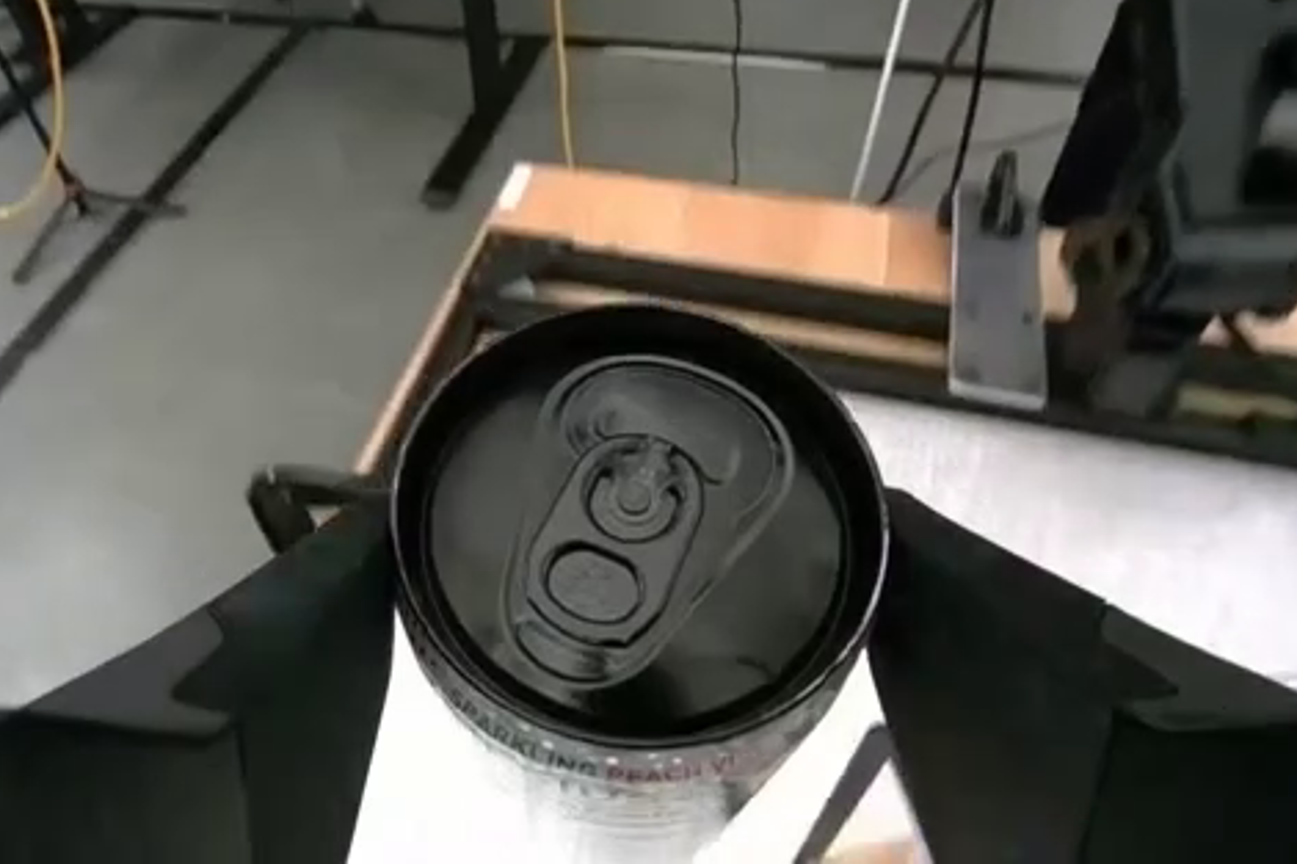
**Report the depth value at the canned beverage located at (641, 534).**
9.9 cm.

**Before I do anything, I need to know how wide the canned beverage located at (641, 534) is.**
5.3 cm.

